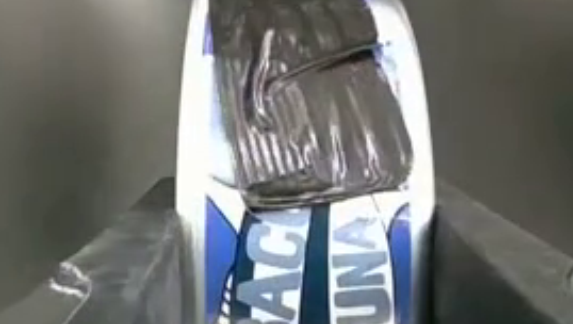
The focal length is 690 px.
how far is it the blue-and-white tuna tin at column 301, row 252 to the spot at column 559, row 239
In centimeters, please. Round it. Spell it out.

seventeen centimetres

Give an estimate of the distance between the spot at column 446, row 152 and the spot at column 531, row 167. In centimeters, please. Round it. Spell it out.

three centimetres

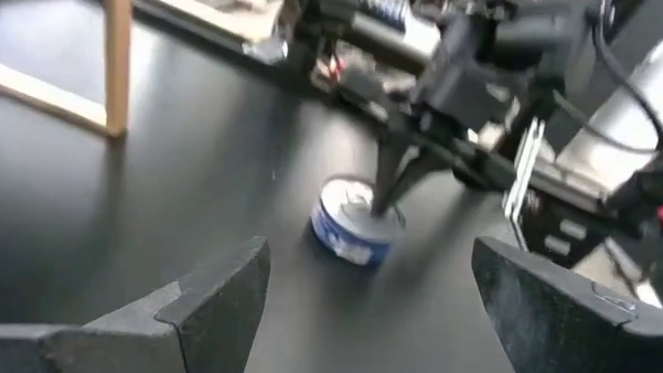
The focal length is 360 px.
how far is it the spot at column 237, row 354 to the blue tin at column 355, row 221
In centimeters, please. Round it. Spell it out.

twenty-three centimetres

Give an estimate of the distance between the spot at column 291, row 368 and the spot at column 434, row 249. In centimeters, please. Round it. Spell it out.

twenty centimetres

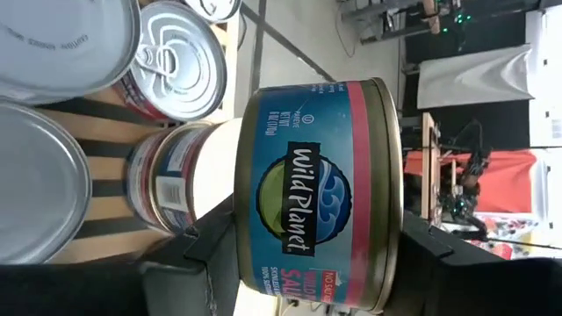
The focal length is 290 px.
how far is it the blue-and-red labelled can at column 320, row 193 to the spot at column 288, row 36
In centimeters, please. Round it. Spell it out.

two hundred twenty-four centimetres

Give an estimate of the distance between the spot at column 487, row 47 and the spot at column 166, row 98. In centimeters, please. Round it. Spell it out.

four hundred eighty-eight centimetres

